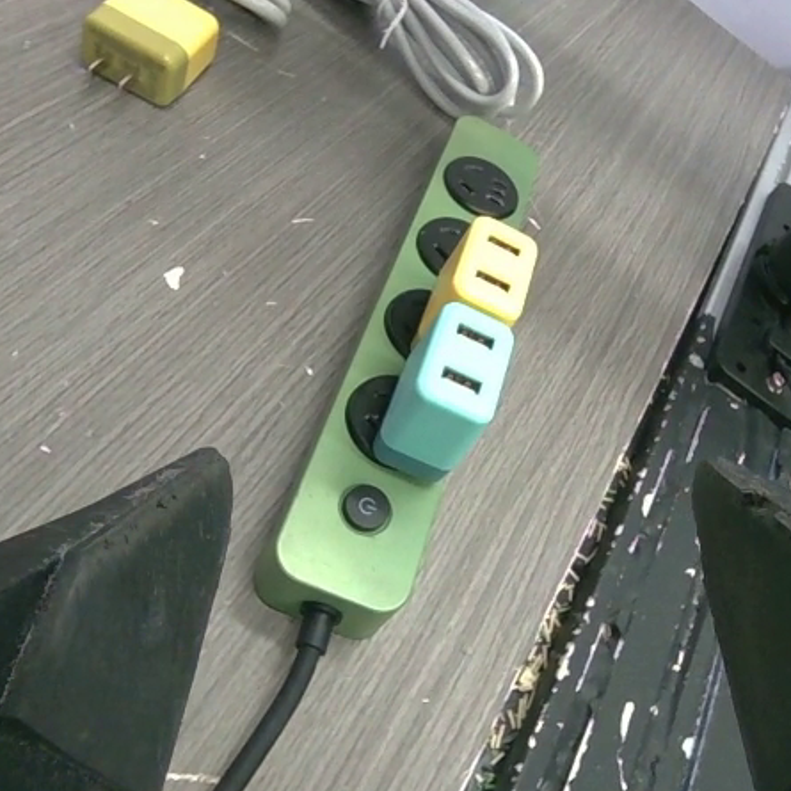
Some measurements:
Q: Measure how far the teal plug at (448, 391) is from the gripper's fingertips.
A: 7.5 cm
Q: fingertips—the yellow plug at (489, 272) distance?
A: 12.0 cm
